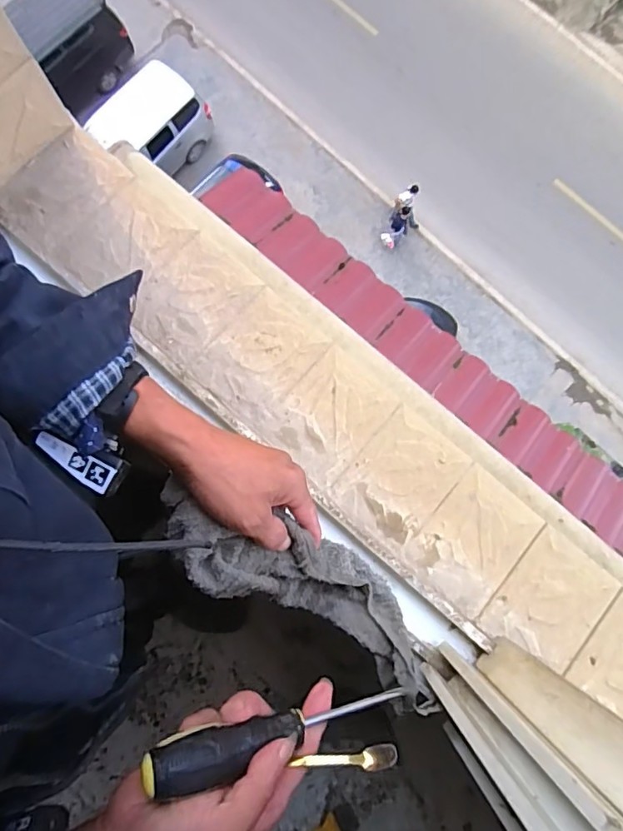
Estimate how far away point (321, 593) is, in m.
0.442
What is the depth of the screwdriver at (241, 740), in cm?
35.7
